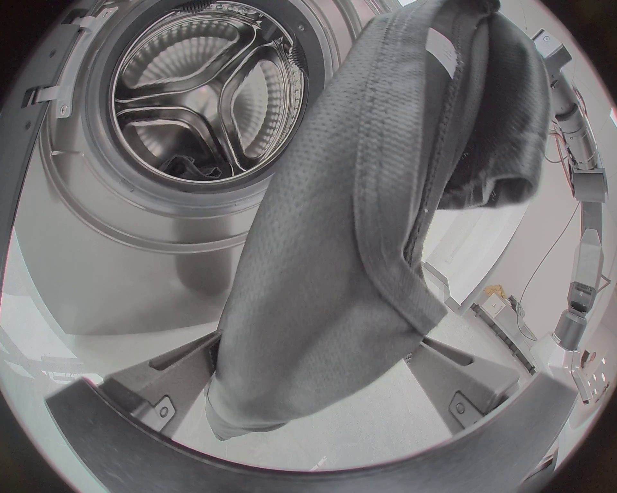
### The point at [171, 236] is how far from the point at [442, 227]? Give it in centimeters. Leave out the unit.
258.1

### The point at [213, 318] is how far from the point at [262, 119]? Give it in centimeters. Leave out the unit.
57.2

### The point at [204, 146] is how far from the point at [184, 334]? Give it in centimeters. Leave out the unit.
46.6

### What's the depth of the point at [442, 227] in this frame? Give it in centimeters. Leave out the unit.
184.3

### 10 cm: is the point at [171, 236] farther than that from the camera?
Yes

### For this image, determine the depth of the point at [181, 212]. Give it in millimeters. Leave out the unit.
184

